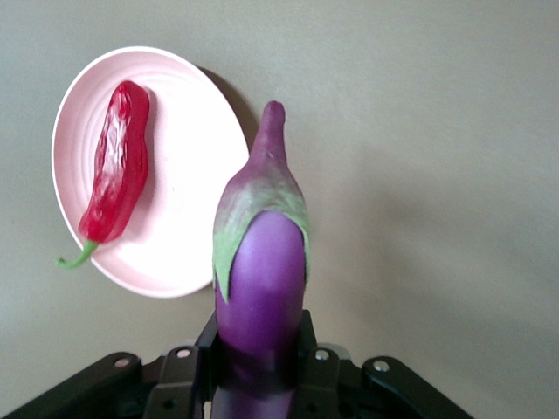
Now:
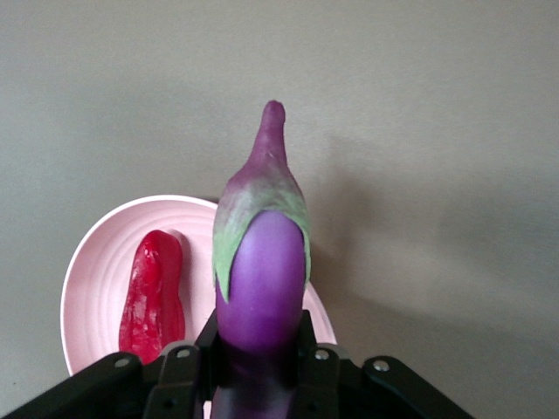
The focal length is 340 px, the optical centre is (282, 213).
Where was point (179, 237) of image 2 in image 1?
[148, 91]
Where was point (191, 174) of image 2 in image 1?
[162, 41]
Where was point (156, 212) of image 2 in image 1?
[131, 68]
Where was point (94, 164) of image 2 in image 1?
[84, 31]
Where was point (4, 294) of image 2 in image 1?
[6, 146]
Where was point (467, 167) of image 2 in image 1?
[363, 40]
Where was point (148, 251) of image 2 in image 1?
[121, 95]
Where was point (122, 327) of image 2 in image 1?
[97, 151]
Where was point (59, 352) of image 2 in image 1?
[50, 195]
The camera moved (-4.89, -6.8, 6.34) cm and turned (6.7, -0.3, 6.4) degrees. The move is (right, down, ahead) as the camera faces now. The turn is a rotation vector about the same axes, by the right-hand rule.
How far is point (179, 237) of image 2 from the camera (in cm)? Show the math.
In image 1: (148, 91)
Lens distortion: small
Without the rotation = (148, 91) rotated by (-6.7, 0.3, -6.4) degrees = (144, 149)
Parallax in y = 149 - 237 = -88 px
Pixels from centre = 149 - 213 = -64 px
Depth = (focal length * move down - pixels from centre * move ahead) / parallax = (340 * (-6.8) - (-64) * 6.34) / (-88) = (-2312 - (-405.76)) / (-88) = -1906.24 / (-88) = 21.7 cm
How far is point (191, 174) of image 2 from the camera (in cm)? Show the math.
In image 1: (162, 41)
Lens distortion: small
Without the rotation = (162, 41) rotated by (-6.7, 0.3, -6.4) degrees = (154, 102)
Parallax in y = 102 - 174 = -72 px
Pixels from centre = 102 - 213 = -111 px
Depth = (focal length * move down - pixels from centre * move ahead) / parallax = (340 * (-6.8) - (-111) * 6.34) / (-72) = (-2312 - (-703.74)) / (-72) = -1608.26 / (-72) = 22.3 cm
